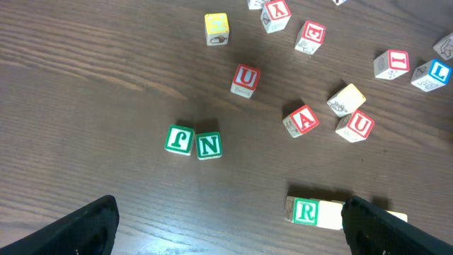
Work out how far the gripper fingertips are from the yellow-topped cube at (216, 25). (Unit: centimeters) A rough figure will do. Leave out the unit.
27
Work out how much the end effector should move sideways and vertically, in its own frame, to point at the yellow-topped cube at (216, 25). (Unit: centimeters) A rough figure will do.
left 2 and up 6
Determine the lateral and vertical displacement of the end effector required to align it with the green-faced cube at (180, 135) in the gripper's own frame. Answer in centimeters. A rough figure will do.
left 6 and down 6
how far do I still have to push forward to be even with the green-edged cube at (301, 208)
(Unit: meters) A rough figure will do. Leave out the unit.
0.13
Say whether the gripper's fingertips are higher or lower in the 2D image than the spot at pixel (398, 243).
higher
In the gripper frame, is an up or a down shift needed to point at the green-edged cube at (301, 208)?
down
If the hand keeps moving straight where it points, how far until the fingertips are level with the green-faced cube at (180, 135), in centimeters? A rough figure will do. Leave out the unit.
17
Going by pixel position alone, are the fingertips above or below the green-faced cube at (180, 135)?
below
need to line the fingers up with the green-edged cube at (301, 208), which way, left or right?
right
